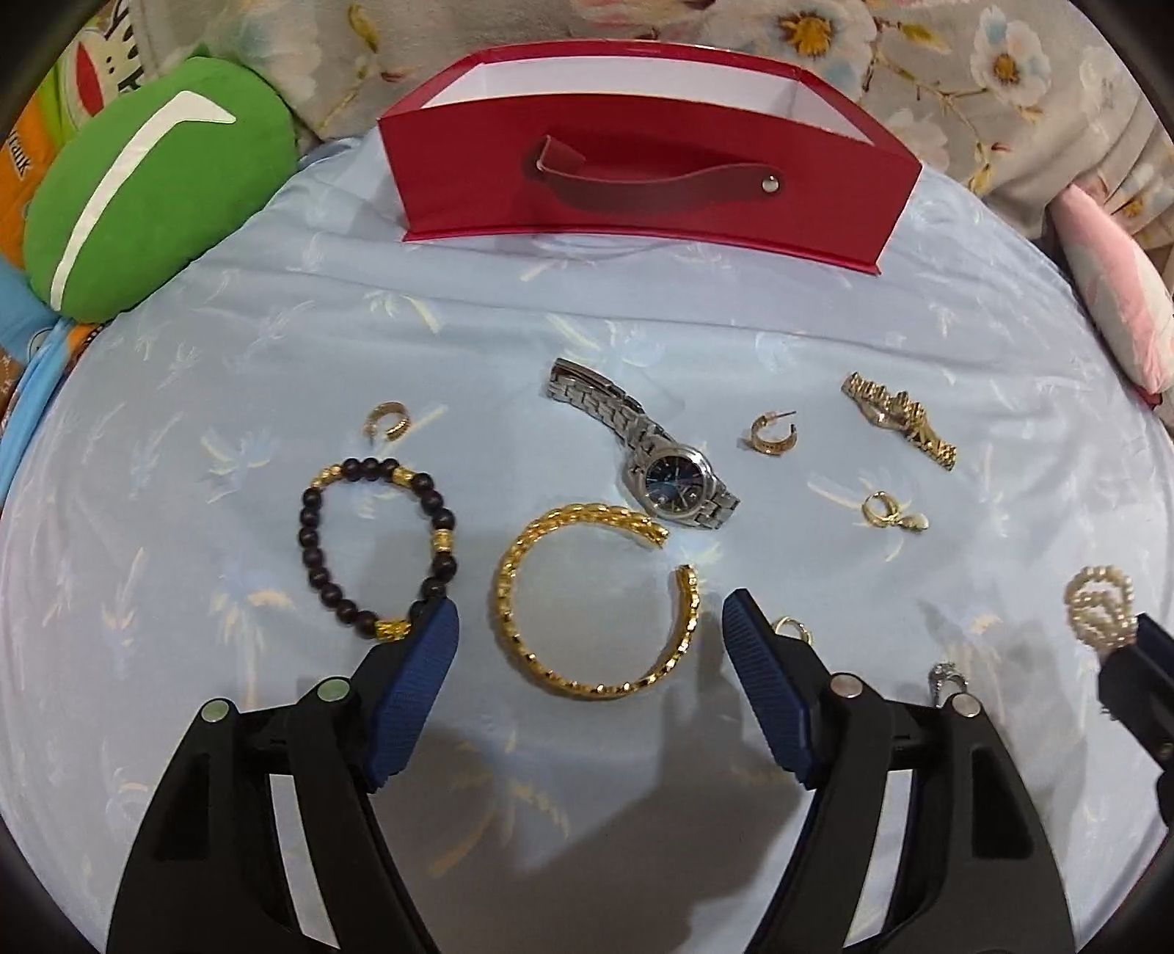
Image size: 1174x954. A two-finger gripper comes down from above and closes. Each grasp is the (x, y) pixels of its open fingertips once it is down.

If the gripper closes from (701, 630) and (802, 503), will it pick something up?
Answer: No

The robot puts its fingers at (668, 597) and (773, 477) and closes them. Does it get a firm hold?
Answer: No

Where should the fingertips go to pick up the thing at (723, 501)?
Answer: [[598, 474], [682, 431]]

